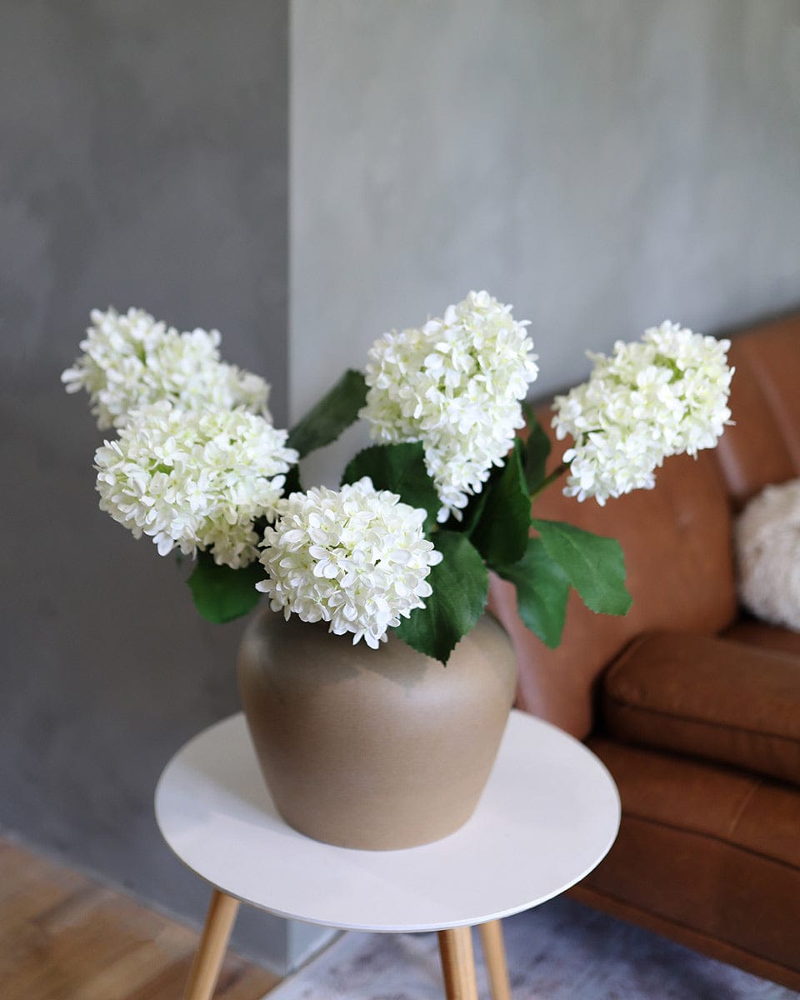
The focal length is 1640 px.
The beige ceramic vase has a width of 0.2 m.
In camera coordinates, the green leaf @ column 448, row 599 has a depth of 1.3 m.
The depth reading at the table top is 1.3 m.
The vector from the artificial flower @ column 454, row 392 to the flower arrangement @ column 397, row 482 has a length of 0.1 m.
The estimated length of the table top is 0.4 m.
